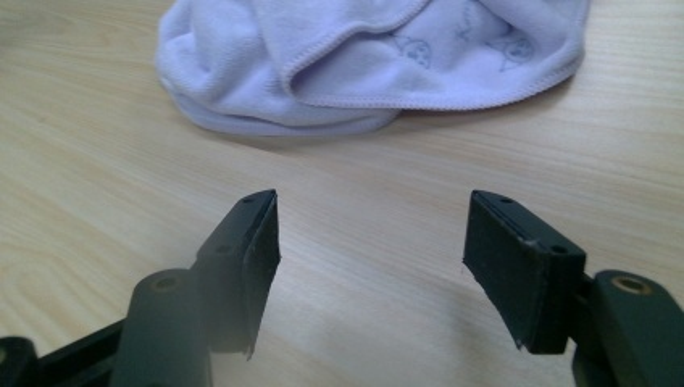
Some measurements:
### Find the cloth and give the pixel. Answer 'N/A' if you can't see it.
<379, 55>

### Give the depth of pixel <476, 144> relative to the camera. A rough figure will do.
166mm.

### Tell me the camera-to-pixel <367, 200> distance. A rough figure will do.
158mm.

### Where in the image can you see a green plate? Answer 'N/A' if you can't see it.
N/A

